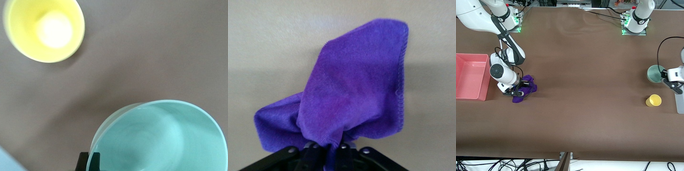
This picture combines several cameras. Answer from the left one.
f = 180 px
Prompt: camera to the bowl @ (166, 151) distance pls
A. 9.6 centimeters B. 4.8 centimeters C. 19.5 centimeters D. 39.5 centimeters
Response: C

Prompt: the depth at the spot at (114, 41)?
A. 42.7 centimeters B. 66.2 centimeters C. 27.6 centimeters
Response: C

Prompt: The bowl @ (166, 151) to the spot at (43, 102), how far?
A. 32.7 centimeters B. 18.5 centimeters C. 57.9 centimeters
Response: B

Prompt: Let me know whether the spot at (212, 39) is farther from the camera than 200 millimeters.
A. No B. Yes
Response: B

